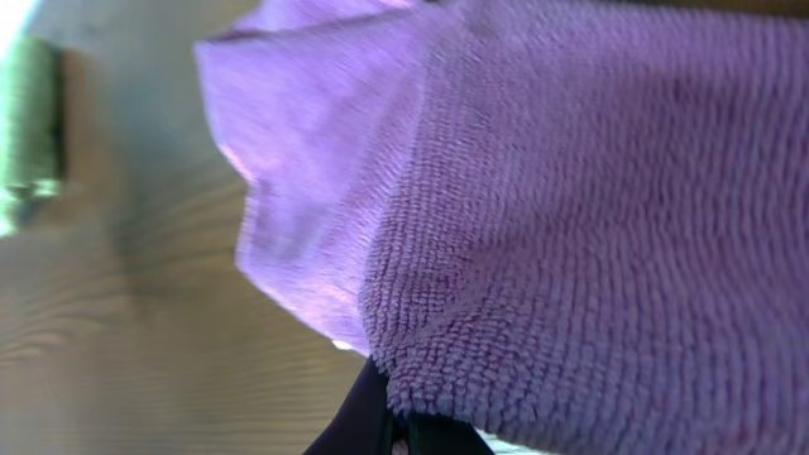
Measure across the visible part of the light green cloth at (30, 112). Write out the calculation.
Actual span ≈ 14.2 cm
Opposite edges: (30, 39), (30, 201)
Apparent span = 201 − 39 = 162 px
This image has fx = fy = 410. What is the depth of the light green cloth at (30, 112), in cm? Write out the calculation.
Distance from the camera = focal length × actual span / apparent span = 410 × 14.2 / 162 = 35.9 cm
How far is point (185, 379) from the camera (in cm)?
24.2
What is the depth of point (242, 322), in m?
0.213
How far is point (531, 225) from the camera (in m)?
0.114
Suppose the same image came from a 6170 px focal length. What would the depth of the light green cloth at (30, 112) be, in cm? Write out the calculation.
Distance from the camera = focal length × actual span / apparent span = 6170 × 14.2 / 162 = 540.8 cm
